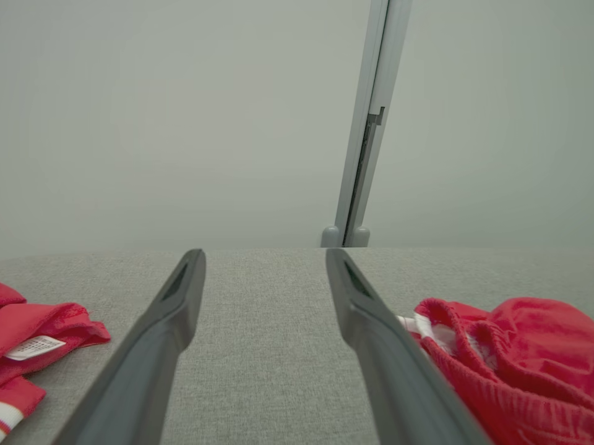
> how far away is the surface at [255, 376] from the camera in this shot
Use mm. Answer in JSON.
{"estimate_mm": 200}
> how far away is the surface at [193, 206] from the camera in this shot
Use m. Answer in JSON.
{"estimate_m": 0.643}
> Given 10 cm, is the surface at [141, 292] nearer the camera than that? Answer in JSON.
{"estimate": false}
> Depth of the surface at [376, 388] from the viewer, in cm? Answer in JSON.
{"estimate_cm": 6.8}
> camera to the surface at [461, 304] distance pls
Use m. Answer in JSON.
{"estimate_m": 0.239}
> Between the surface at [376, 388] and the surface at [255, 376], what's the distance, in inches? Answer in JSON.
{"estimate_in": 6.1}
